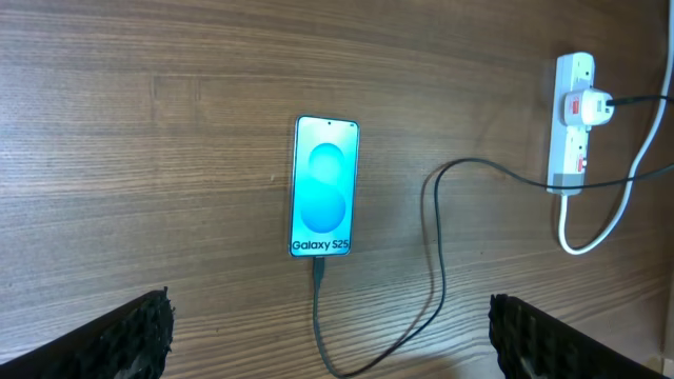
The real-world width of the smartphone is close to 68 mm.
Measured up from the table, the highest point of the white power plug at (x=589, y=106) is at 61 mm.
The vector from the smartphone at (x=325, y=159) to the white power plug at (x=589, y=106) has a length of 375 mm.
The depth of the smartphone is 358 mm.
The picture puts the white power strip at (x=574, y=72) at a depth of 489 mm.
